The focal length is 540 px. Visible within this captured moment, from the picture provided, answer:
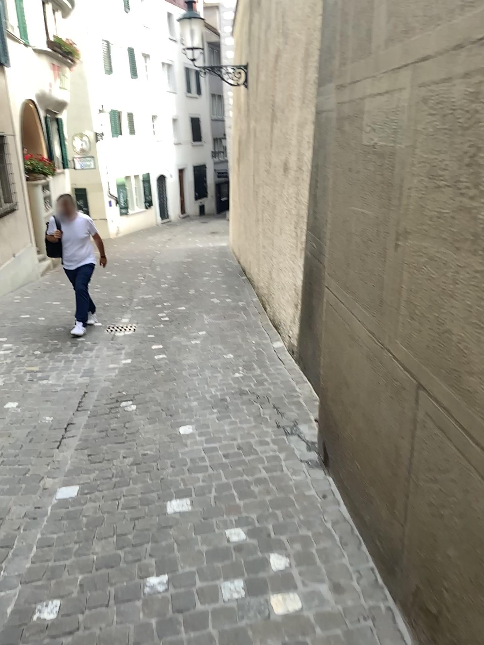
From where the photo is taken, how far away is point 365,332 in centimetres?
207

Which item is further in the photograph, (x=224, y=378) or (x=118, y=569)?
(x=224, y=378)

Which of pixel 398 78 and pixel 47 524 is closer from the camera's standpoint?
pixel 398 78

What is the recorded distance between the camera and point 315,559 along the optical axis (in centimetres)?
211

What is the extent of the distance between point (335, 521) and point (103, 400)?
222 cm

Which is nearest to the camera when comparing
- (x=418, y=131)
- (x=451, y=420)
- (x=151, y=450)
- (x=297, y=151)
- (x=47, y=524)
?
(x=451, y=420)

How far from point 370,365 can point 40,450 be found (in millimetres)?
2189

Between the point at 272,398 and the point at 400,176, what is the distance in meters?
2.38

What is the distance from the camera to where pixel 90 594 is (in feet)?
6.63

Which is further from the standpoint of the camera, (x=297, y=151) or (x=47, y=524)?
(x=297, y=151)

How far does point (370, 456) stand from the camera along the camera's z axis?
2059 mm

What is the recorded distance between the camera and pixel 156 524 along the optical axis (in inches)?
95.4

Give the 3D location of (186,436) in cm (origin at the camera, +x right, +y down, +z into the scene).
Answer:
(-33, 74, 329)

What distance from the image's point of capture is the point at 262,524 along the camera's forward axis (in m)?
2.36

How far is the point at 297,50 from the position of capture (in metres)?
4.19

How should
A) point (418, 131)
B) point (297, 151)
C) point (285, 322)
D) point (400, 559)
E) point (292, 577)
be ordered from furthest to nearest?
point (285, 322) > point (297, 151) > point (292, 577) > point (400, 559) > point (418, 131)

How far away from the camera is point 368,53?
190 cm

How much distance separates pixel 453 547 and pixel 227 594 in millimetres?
928

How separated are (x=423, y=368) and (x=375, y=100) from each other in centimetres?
94

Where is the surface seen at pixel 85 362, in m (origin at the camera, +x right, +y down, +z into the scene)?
(-1.43, 0.44, 4.94)

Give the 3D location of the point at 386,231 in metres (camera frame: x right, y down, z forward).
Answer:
(0.49, -0.28, 1.81)

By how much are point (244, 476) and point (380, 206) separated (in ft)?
5.19

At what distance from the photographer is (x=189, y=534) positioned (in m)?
2.33
